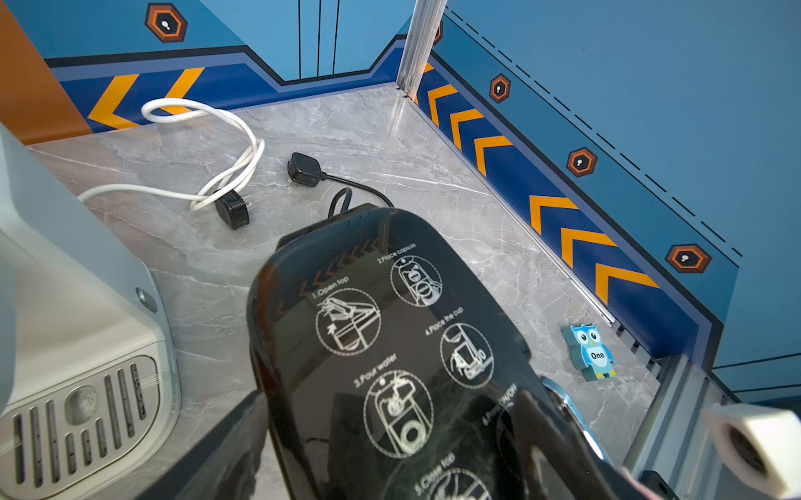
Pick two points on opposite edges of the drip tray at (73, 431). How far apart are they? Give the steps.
True span ≈ 7.1 cm
Edge pixels: (62, 389), (97, 471)
Apparent span = √((97 - 62)² + (471 - 389)²) = 89 px
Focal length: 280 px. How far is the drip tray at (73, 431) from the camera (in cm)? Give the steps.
Depth = focal length × true span / apparent span = 280 × 7.1 / 89 = 22.3 cm
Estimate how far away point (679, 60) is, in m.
0.351
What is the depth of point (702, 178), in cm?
37.1
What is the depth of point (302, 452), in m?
0.079
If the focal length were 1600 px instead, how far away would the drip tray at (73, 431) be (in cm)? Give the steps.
Depth = focal length × true span / apparent span = 1600 × 7.1 / 89 = 127.6 cm
